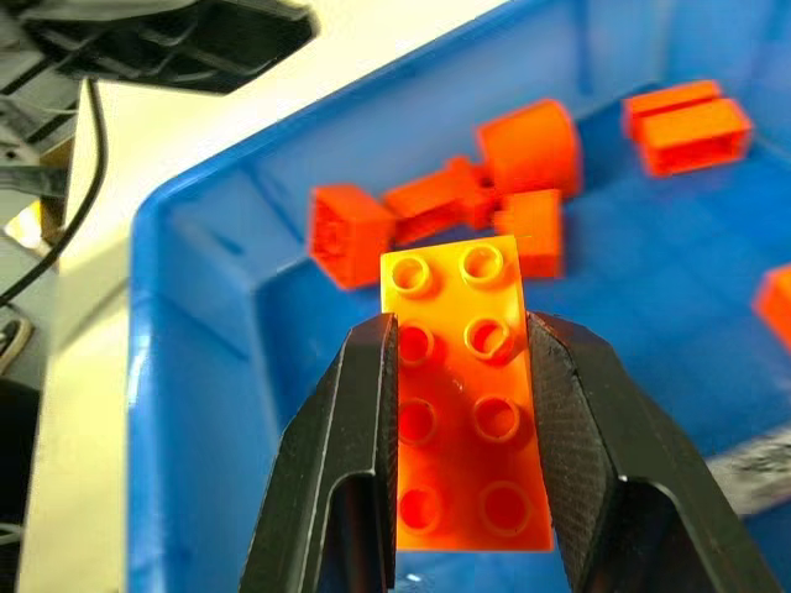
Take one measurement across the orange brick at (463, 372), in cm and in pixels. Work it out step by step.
Real size ≈ 5.9 cm
Edges: (455, 242), (475, 551)
Size in pixels = sqrt((475 - 455)^2 + (551 - 242)^2) = 310 px
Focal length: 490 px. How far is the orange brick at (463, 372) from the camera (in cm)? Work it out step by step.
Depth = focal length * real size / size in pixels = 490 * 5.9 / 310 = 9.3 cm
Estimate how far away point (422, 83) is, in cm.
19.4
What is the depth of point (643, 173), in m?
0.186
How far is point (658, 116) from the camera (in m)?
0.183
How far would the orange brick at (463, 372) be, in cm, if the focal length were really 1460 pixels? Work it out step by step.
Depth = focal length * real size / size in pixels = 1460 * 5.9 / 310 = 27.8 cm
